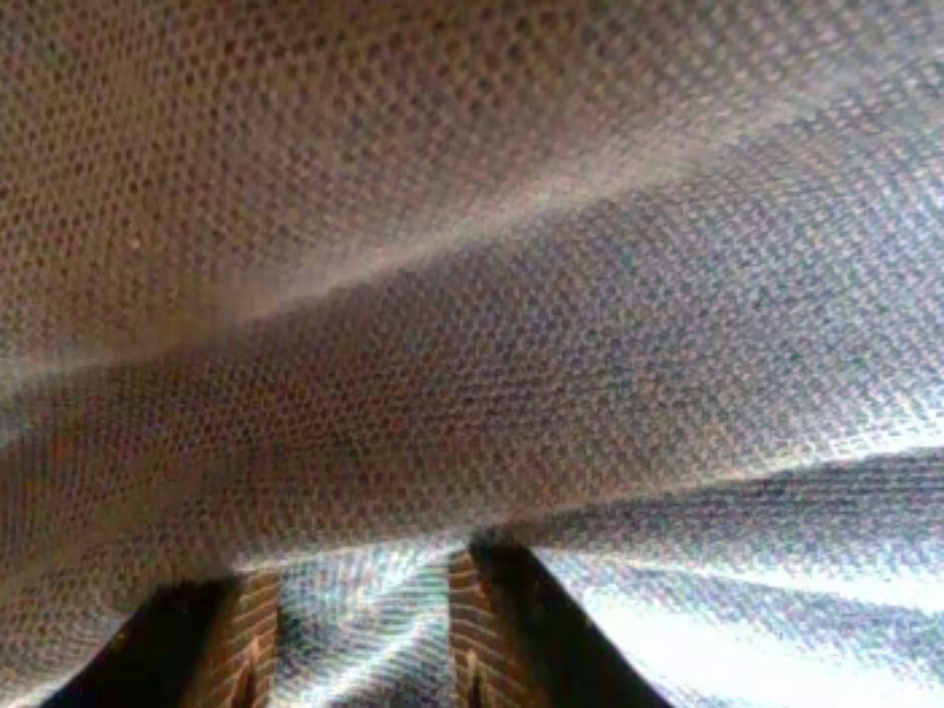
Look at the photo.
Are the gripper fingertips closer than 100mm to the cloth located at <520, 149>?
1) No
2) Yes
2
